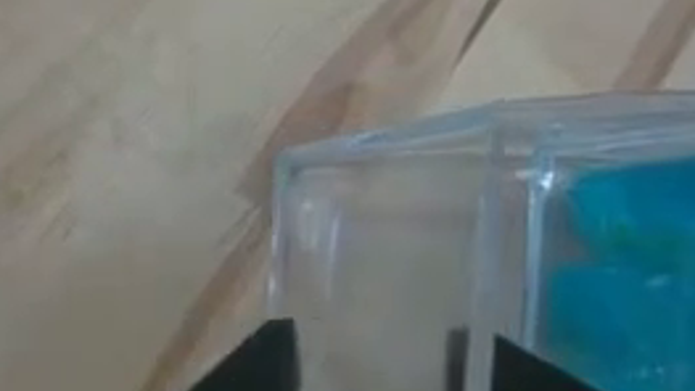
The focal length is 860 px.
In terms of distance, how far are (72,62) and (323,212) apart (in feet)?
0.179

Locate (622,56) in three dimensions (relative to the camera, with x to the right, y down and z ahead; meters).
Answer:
(0.060, -0.031, 0.193)

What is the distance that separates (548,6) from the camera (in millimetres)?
186

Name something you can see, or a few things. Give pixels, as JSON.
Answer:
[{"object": "clear cup", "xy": [379, 350]}]

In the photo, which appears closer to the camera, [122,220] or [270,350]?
[270,350]

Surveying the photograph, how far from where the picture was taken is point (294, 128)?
0.165 metres

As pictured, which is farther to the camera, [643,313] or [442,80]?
[442,80]

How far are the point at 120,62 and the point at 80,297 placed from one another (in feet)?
0.140

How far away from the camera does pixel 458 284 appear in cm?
16.7

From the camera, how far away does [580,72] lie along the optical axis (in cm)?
18.9

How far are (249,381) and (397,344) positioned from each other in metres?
0.082

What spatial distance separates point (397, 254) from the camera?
0.168 m

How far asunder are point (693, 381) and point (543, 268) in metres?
0.036

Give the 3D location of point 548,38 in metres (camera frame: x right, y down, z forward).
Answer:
(0.043, -0.033, 0.186)

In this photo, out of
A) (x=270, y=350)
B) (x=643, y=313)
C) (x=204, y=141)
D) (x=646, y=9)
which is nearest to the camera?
(x=270, y=350)

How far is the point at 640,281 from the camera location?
14.0 centimetres

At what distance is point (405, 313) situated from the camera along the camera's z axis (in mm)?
166

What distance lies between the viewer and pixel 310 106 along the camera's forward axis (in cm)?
16.6
